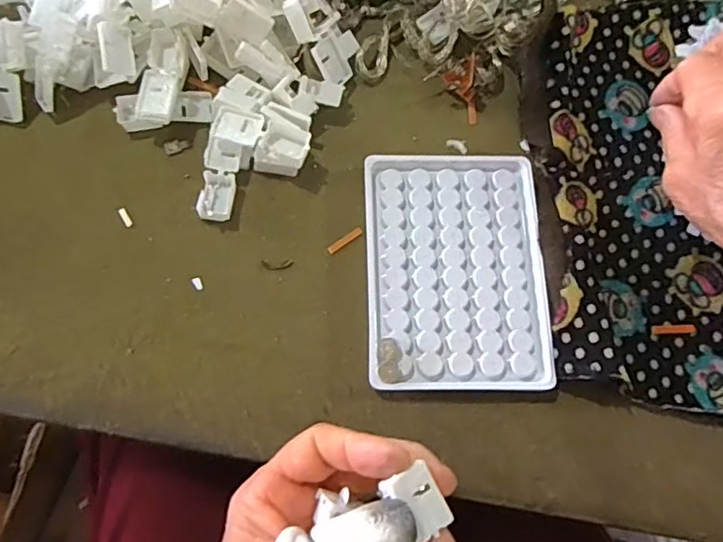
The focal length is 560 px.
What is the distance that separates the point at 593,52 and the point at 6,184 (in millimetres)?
363

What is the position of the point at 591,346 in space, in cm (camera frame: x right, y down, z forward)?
(11.4, 3.8, 28.9)

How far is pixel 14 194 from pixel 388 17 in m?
0.249

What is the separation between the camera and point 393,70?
34.9 cm

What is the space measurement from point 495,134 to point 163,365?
23.4 centimetres

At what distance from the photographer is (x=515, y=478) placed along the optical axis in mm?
290

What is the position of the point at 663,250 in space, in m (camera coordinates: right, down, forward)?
(0.167, -0.011, 0.326)

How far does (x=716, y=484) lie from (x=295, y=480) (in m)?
0.219

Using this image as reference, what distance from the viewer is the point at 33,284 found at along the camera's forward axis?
0.295 m

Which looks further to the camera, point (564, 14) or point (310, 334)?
point (564, 14)

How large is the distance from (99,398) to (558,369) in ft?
0.773

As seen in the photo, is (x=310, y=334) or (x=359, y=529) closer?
(x=359, y=529)

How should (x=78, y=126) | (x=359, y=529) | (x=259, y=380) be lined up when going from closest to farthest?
(x=359, y=529), (x=259, y=380), (x=78, y=126)

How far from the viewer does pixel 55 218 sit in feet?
1.008

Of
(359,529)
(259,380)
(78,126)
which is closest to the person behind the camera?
(359,529)

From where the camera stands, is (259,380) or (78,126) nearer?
(259,380)

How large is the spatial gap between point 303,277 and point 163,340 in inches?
3.26

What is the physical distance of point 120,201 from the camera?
1.023ft

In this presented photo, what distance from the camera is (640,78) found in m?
0.357

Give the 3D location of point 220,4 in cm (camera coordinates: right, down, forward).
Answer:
(-7.6, -14.3, 29.5)

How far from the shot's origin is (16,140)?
1.034 feet

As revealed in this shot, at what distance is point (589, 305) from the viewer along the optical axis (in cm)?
29.6

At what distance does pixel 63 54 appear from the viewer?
0.991 feet
